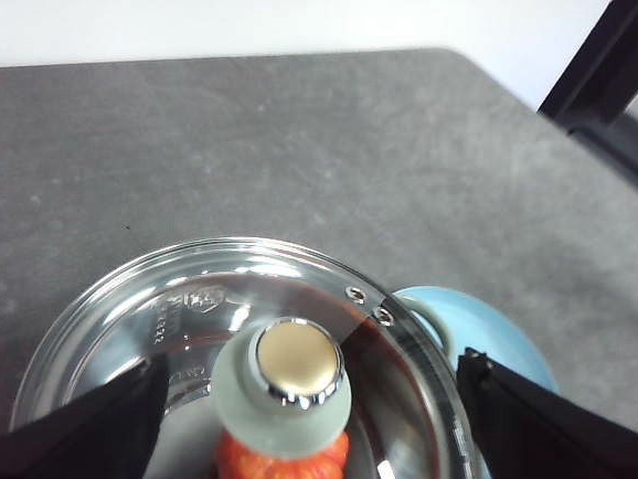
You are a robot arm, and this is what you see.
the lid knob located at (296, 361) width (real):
4.3 centimeters
